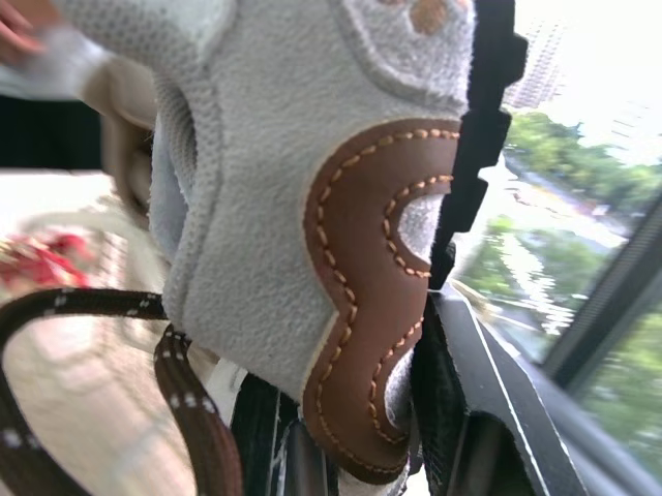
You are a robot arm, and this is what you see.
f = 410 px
Question: please estimate depth for the surface at column 418, row 355
Answer: approximately 7.1 cm

Question: Range to the surface at column 432, row 308?
Answer: approximately 7.4 cm

Question: What depth does the camera see the surface at column 307, row 357 at?
Answer: approximately 6.0 cm

Question: Who is nearer to the camera, the surface at column 382, row 166 or the surface at column 89, row 357?
Answer: the surface at column 382, row 166

Question: What's the distance from my viewpoint to the surface at column 316, row 196?
Answer: approximately 5.6 cm

Question: What is the Euclidean distance between the surface at column 418, row 355 and the surface at column 307, row 357?
Answer: approximately 2.2 cm

